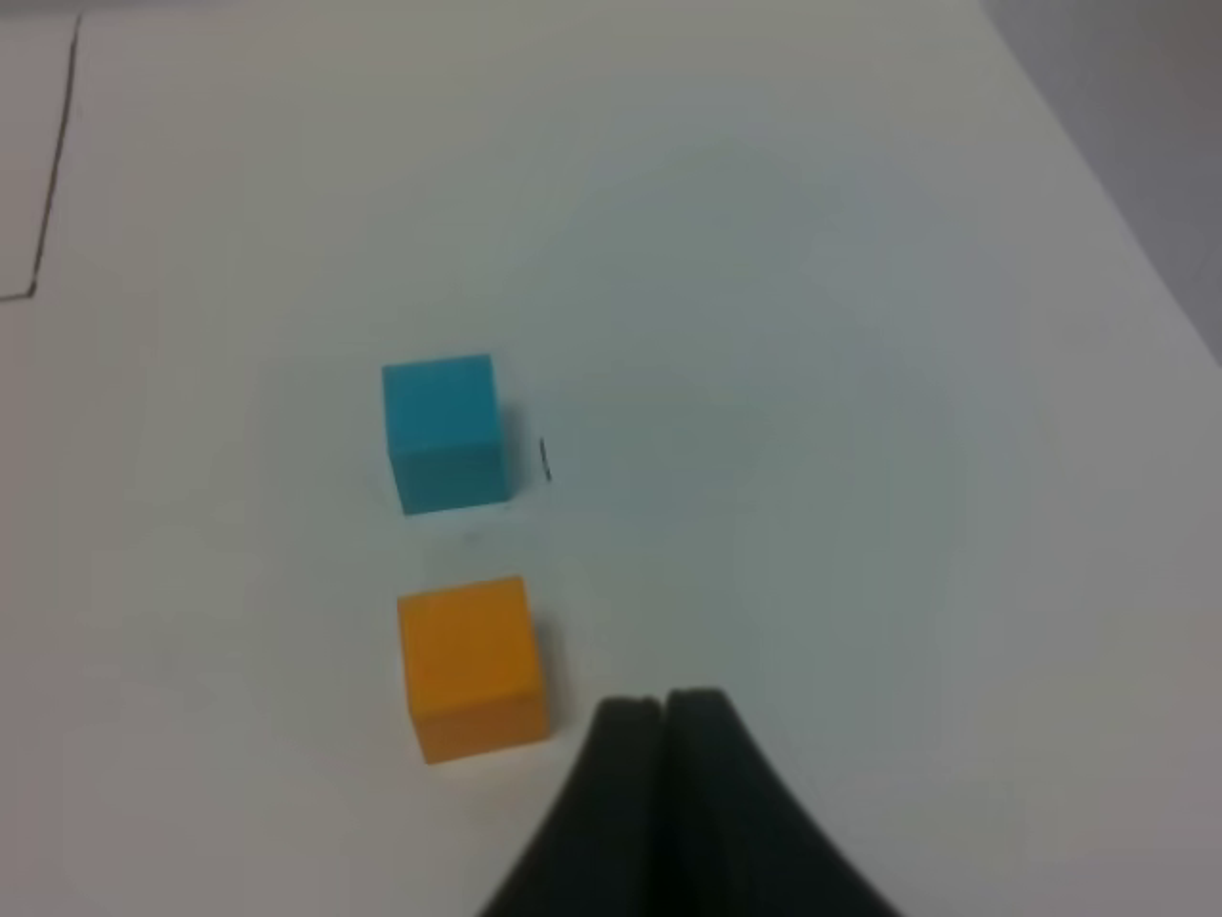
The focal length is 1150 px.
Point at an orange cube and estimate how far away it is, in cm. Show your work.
Position in the image: (478, 698)
Opposite edges: (457, 589), (486, 751)
Apparent size = sqrt((486 - 457)^2 + (751 - 589)^2) = 165 px
Physical size: about 5.3 cm
Depth = focal length * physical size / apparent size = 1150 * 5.3 / 165 = 36.9 cm
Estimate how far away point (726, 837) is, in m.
0.087
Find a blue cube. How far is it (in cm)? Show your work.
Position in the image: (443, 415)
Opposite edges: (434, 361), (455, 507)
Apparent size = sqrt((455 - 434)^2 + (507 - 361)^2) = 148 px
Physical size: about 5.4 cm
Depth = focal length * physical size / apparent size = 1150 * 5.4 / 148 = 42.0 cm
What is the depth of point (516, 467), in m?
0.444
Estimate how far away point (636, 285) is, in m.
0.504
